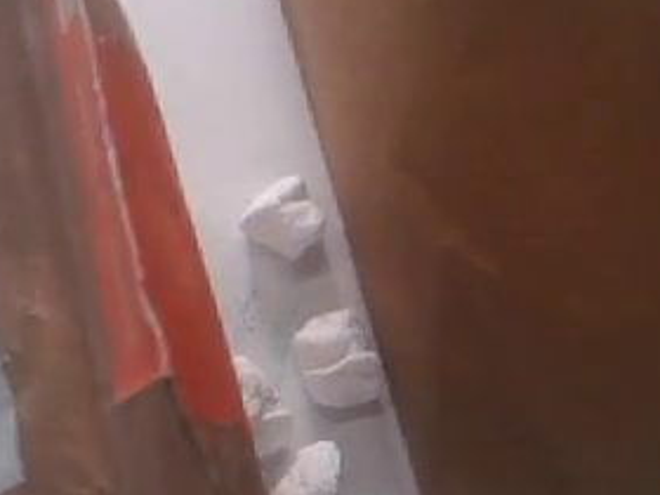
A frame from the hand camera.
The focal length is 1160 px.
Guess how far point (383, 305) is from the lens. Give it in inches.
13.0 inches.

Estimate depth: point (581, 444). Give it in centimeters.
Estimated at 27.2 centimeters.

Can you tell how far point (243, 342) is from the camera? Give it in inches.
Point (243, 342) sits about 12.9 inches away.

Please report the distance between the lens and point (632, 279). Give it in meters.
0.235 meters, roughly.

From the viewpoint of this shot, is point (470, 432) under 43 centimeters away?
yes

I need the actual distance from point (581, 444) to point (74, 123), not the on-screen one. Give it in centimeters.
I'd say 15.5 centimeters.

